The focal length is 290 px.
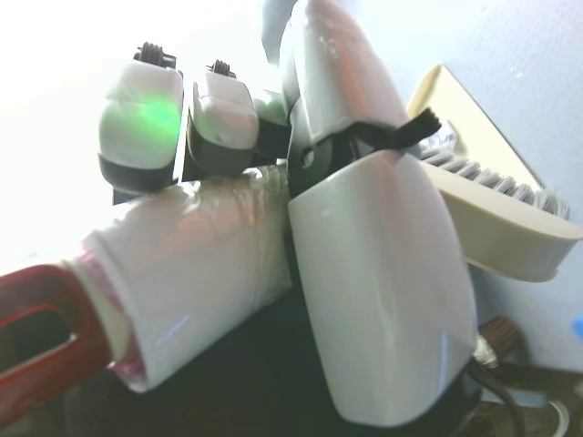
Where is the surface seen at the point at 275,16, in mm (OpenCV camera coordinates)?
(-26, -327, 422)

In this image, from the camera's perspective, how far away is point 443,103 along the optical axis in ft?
1.028

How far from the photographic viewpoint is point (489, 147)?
27.6 cm

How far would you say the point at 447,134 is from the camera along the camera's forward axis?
1.045 ft

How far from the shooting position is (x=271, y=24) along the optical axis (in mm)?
429

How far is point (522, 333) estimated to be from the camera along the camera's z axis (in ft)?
1.303

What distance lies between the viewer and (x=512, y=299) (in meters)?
0.379

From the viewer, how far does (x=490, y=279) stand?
0.395m

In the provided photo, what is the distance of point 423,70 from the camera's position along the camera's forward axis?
322 mm

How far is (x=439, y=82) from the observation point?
30.7 cm

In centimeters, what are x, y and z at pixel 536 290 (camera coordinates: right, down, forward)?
(29.0, 6.7, 33.2)
